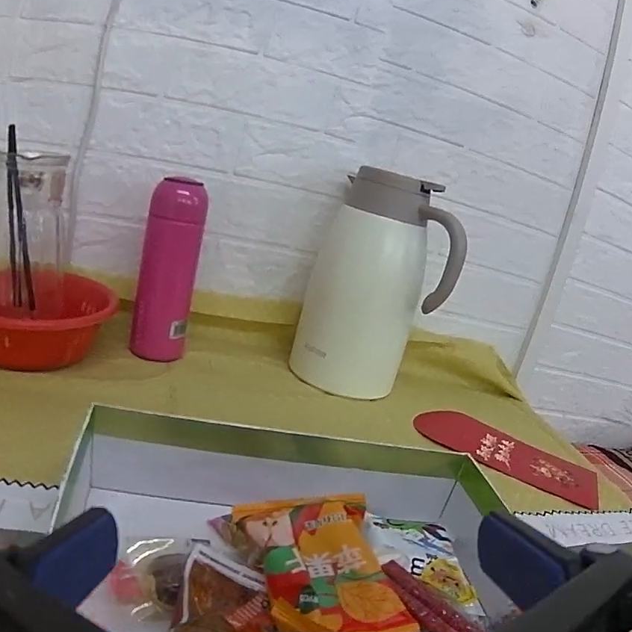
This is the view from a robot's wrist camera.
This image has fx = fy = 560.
Someone facing the camera is told to glance toward the pink flask. With 12 o'clock straight ahead, should they glance nearer 3 o'clock or 9 o'clock? -> 3 o'clock
Sweeping your eyes across the image from left to right, which do you reach first, the pink flask or the cream thermos jug? -> the pink flask
If arms enter from the left and right edges of the photo and the nearer arm always does the grasp, should the right arm take the orange basket near (6,342)? -> no
